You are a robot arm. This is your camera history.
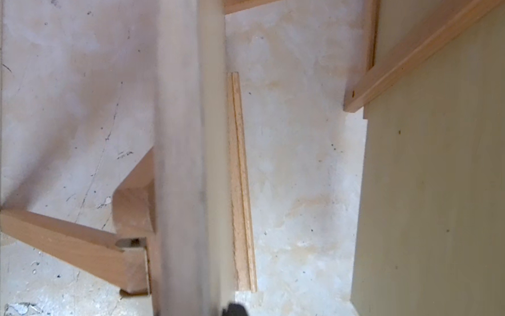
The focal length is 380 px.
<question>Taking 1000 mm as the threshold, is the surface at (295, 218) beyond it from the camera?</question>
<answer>no</answer>
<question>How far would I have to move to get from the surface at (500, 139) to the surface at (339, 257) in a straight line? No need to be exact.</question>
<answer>292 mm</answer>
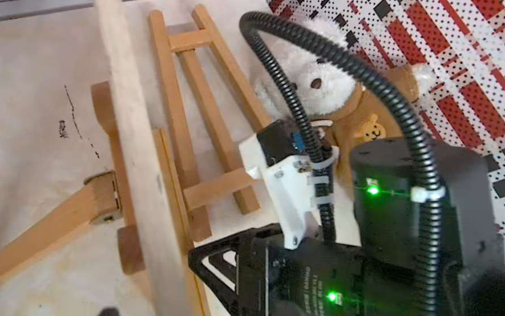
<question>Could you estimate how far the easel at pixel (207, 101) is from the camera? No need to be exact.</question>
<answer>490 mm</answer>
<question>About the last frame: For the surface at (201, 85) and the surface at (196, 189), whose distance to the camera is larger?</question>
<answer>the surface at (201, 85)</answer>
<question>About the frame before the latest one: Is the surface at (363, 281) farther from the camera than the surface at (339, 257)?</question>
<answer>no</answer>
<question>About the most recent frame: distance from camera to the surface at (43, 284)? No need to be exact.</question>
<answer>351 mm</answer>
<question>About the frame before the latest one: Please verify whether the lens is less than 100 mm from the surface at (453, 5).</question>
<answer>no</answer>
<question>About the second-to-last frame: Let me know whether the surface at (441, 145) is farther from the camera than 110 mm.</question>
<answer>yes</answer>
